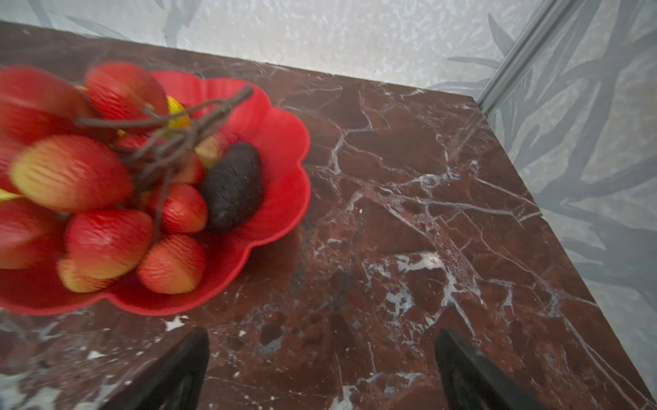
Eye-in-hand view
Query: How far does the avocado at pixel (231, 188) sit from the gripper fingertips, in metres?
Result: Around 0.139m.
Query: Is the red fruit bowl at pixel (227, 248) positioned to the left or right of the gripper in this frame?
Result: Left.
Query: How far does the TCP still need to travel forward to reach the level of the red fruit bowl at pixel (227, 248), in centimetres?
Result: Around 9.9cm.
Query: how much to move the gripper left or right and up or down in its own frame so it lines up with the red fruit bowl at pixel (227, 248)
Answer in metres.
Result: 0.076m left / 0.030m down.
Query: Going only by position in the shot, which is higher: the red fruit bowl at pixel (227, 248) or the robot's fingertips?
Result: The red fruit bowl at pixel (227, 248).
